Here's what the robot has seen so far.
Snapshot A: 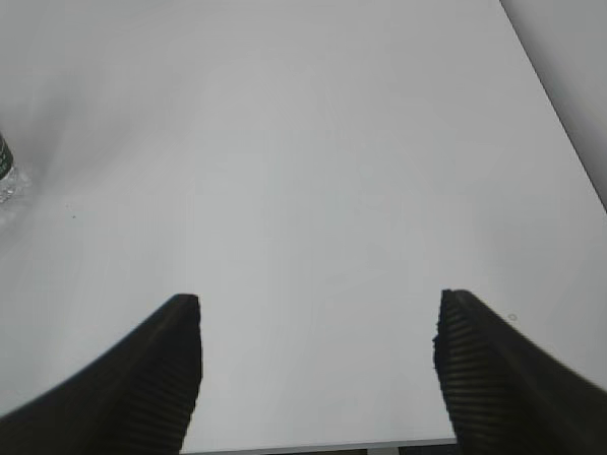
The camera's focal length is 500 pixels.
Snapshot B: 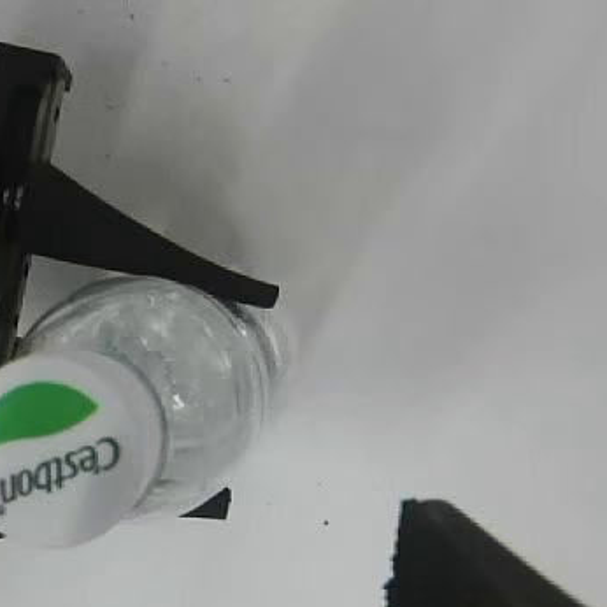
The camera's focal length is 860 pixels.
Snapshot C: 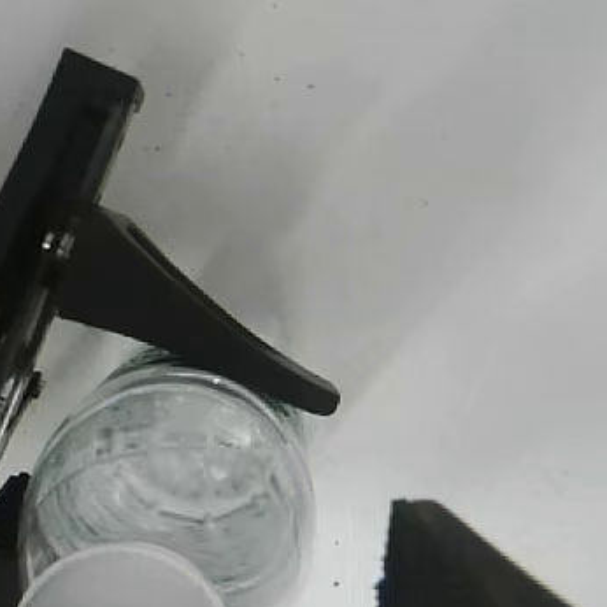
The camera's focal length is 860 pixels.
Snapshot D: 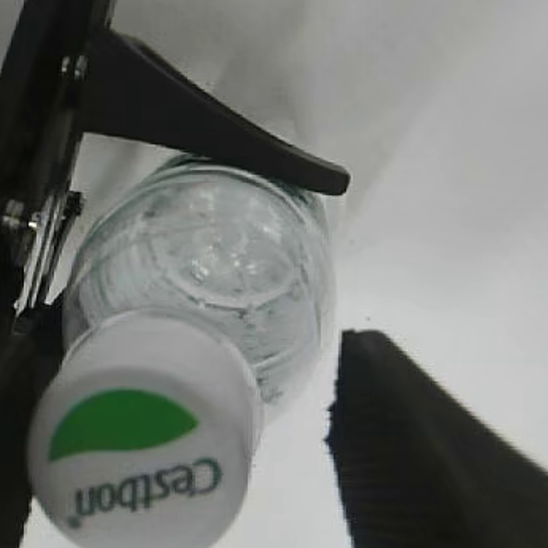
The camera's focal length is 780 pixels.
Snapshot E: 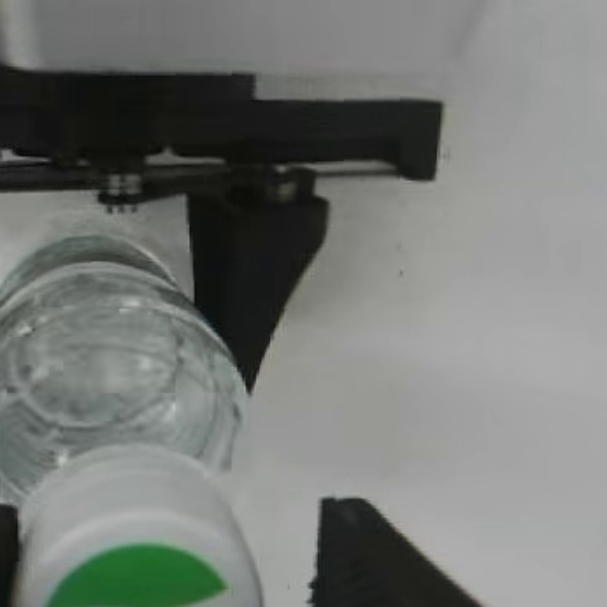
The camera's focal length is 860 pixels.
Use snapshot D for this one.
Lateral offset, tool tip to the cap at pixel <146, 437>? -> I'd say 6 mm to the left.
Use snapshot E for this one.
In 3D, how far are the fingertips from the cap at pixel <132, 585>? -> Estimated at 13 mm.
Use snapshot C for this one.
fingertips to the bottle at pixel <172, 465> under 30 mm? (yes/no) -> No
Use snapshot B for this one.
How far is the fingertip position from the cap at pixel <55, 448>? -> It's 34 mm.
